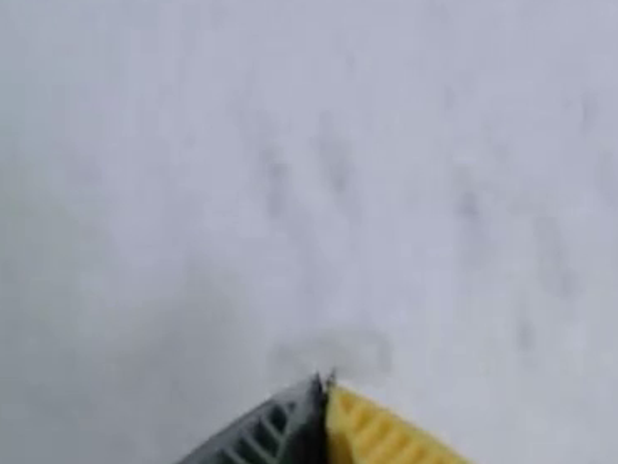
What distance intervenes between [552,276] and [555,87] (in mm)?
46

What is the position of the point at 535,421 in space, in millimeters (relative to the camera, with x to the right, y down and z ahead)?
(49, 41, 158)

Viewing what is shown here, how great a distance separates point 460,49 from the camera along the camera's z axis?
0.186 metres

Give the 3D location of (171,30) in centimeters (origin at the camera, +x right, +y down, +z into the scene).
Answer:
(-3.5, -5.2, 20.3)

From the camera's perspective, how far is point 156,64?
0.201 metres

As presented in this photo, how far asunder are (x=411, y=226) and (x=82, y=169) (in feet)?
0.277

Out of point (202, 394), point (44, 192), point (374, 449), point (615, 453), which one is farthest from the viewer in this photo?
point (44, 192)

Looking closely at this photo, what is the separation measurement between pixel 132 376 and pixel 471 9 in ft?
0.398

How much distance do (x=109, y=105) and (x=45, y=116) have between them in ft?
0.056

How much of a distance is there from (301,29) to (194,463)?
0.409 ft

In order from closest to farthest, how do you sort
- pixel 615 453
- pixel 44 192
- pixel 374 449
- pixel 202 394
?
pixel 374 449, pixel 615 453, pixel 202 394, pixel 44 192

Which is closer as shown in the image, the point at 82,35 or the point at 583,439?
the point at 583,439

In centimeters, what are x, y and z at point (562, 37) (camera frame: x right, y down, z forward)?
(6.1, -4.7, 18.1)

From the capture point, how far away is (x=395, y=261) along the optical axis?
174 millimetres

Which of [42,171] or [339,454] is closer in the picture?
[339,454]

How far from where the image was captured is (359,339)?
0.559 feet

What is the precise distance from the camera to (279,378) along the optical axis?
172 mm

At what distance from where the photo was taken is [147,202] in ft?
0.625

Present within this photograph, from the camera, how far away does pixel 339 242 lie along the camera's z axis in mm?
178

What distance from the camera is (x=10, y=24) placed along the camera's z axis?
0.698ft

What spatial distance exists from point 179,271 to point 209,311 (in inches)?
0.50

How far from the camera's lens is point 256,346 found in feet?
0.574

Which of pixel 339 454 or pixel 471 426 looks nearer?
pixel 339 454
